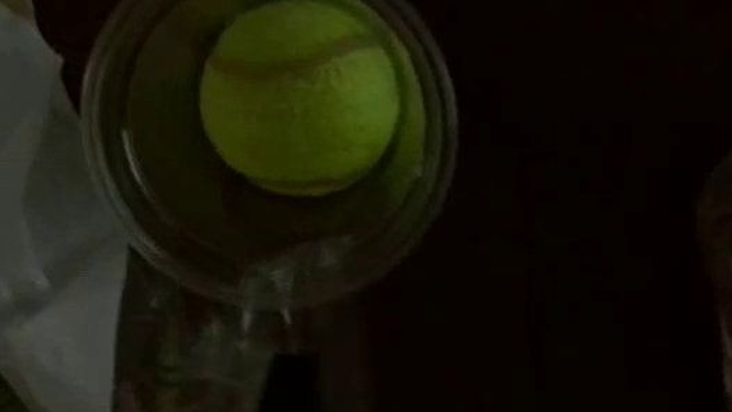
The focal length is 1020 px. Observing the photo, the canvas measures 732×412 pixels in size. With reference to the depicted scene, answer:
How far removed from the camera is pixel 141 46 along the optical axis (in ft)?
0.906

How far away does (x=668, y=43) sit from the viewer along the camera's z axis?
357 mm

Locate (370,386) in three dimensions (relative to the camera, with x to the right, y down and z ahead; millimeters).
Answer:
(2, 69, 390)

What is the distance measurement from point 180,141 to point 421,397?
0.152 meters

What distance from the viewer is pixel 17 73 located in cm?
34.1

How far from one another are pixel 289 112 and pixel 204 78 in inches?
1.05

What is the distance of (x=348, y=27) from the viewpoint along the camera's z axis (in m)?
0.272

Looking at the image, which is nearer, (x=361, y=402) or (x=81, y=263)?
(x=81, y=263)

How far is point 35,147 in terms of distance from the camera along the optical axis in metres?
0.344

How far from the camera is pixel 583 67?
0.361m

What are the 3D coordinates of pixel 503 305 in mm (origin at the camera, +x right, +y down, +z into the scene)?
(52, 38, 382)

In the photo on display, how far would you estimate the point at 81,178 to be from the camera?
1.185ft

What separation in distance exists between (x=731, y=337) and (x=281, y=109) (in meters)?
0.159

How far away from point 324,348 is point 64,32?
0.145 m

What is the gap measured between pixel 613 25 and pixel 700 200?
0.068m

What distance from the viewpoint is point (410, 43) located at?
269 millimetres

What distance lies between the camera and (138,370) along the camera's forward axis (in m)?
0.356

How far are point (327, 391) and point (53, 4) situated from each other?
16.9 cm

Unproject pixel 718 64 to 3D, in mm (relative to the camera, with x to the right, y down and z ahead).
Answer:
(124, -49, 357)
